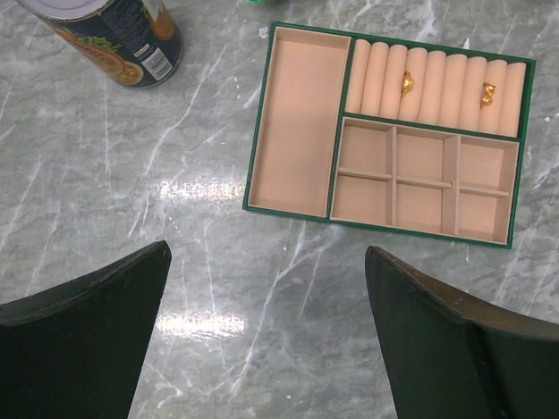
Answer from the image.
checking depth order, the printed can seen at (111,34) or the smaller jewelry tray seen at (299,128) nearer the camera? The printed can is in front.
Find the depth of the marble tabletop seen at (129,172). Depth: 30.3 cm.
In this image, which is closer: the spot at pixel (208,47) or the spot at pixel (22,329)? The spot at pixel (22,329), it seems.
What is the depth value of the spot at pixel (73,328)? The spot at pixel (73,328) sits about 8.2 cm away.
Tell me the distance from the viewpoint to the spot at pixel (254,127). I'd estimate 30.3 cm.
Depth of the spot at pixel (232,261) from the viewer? The camera is 29.9 cm from the spot at pixel (232,261).
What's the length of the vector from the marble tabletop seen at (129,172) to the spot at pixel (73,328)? 24.3 cm or so.
